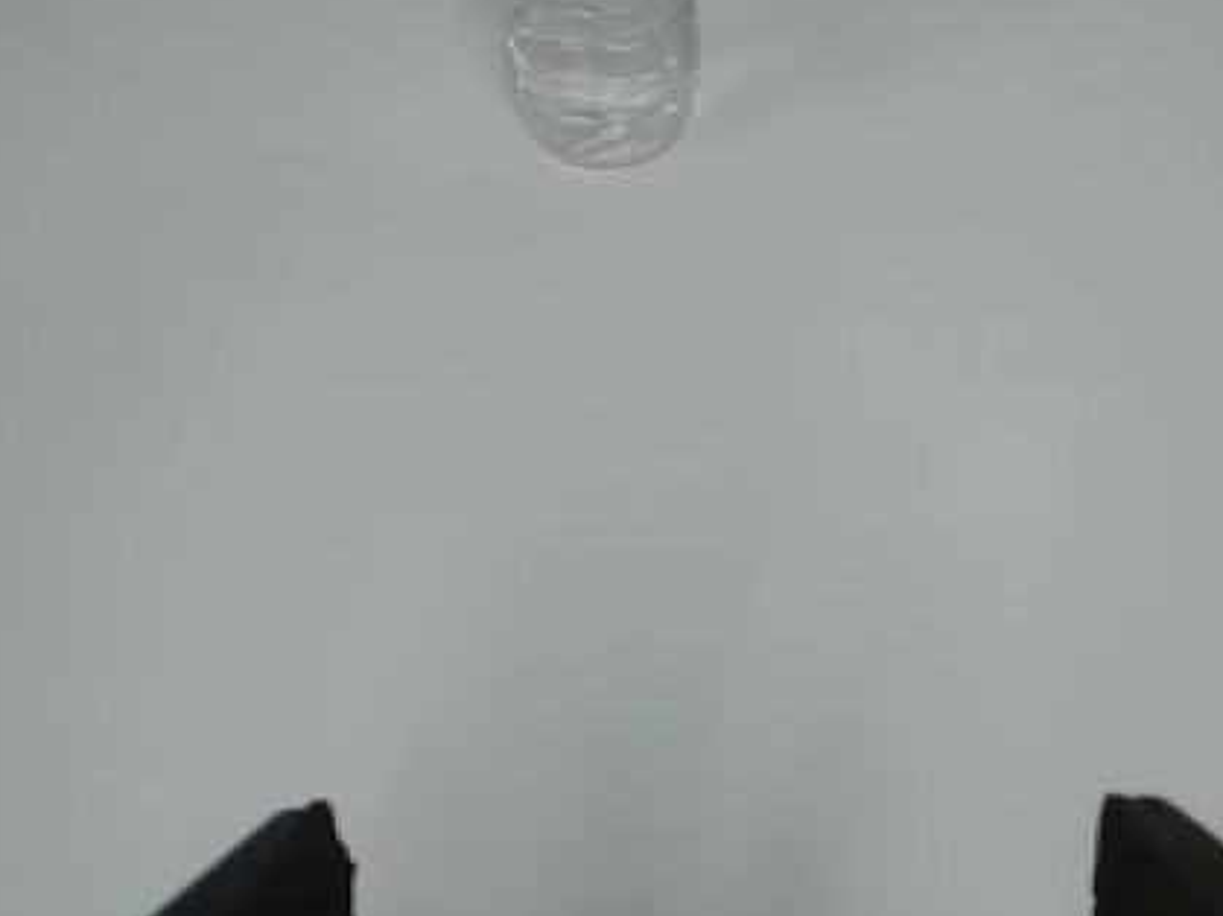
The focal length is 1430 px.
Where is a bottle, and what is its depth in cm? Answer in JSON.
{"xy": [596, 24], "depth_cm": 47.1}
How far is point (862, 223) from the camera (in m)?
0.51
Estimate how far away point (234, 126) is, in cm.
53.5
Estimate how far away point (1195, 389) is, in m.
0.46
